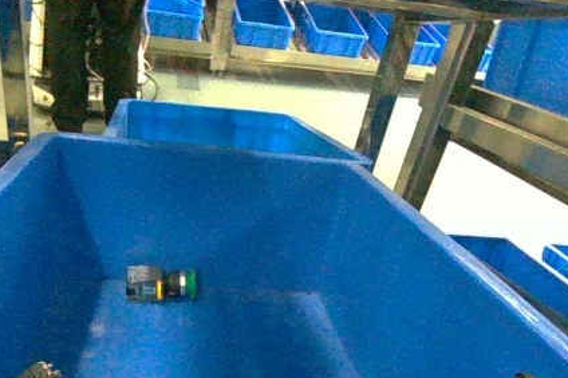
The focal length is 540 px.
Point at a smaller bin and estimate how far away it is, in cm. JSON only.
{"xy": [220, 125], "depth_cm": 101.3}
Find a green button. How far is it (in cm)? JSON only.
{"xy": [162, 283], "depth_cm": 60.4}
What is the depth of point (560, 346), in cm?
28.3
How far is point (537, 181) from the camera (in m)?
0.762
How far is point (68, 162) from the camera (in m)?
0.573
